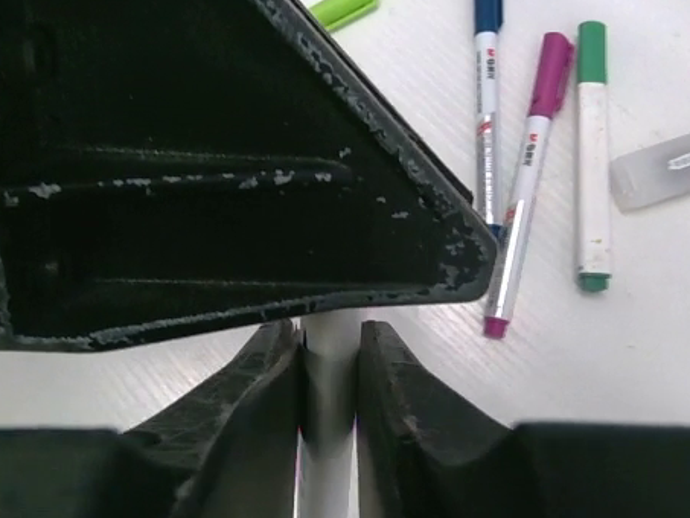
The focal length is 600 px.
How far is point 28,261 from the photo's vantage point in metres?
0.081

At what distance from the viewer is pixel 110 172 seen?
82mm

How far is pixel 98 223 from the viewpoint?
0.086 meters

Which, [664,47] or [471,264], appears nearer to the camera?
[471,264]

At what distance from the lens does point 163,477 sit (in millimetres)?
42

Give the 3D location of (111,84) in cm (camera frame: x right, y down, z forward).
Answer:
(-3.1, -2.3, 7.9)

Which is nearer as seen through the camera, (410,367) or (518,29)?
(410,367)

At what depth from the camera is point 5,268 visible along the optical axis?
0.077 metres

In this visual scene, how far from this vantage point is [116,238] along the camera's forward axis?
0.088m

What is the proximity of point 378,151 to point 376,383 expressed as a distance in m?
0.038

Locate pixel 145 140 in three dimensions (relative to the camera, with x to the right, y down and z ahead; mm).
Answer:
(-28, -17, 83)

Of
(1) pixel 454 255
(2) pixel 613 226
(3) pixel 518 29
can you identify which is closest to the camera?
(1) pixel 454 255

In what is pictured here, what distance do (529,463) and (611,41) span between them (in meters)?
0.291

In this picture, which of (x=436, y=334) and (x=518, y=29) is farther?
(x=518, y=29)

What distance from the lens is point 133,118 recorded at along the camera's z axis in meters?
0.082

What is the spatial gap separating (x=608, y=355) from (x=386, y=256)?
188 mm

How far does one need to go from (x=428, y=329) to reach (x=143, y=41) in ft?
0.667

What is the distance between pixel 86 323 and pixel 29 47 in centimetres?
3.7

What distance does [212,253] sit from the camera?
0.302 ft

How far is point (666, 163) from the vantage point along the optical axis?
0.819 ft

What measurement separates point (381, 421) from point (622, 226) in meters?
0.212

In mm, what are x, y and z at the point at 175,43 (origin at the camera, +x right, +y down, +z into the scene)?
(-22, -28, 78)

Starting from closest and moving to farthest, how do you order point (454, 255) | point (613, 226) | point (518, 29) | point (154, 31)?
1. point (154, 31)
2. point (454, 255)
3. point (613, 226)
4. point (518, 29)
